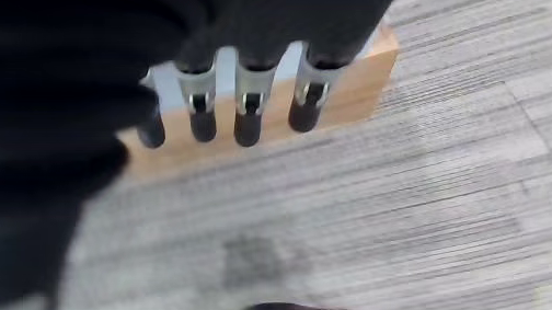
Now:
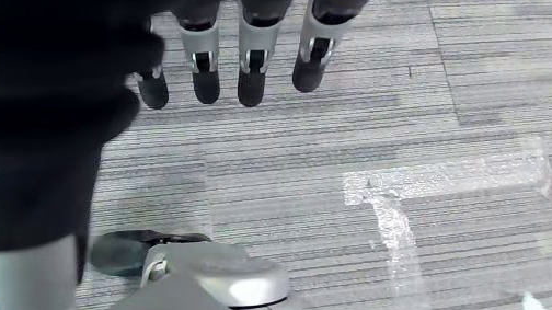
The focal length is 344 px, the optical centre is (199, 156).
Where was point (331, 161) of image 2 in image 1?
out of view
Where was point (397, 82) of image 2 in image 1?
[511, 203]
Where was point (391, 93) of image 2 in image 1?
[508, 217]
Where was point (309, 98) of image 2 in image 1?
[408, 236]
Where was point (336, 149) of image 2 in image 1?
[457, 296]
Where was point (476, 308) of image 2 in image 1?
out of view
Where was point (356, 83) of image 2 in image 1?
[461, 212]
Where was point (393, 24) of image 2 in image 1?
[487, 137]
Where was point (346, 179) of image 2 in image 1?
out of view
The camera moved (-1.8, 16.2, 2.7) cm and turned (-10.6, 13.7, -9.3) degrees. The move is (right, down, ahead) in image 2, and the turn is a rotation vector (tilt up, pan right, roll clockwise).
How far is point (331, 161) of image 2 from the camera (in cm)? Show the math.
In image 1: out of view, so can't triangulate
Estimated depth ~ 58.7 cm
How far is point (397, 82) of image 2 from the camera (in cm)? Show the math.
In image 1: (511, 203)
Lens distortion: small
Without the rotation = (511, 203) rotated by (10.6, -13.7, 9.3) degrees = (378, 172)
Parallax in y = 172 - 82 = 90 px
Pixels from centre = 172 - 156 = 16 px
Depth = (focal length * move down - pixels from centre * move ahead) / parallax = (344 * 16.2 - 16 * 2.7) / 90 = (5572.8 - 43.2) / 90 = 5529.6 / 90 = 61.4 cm
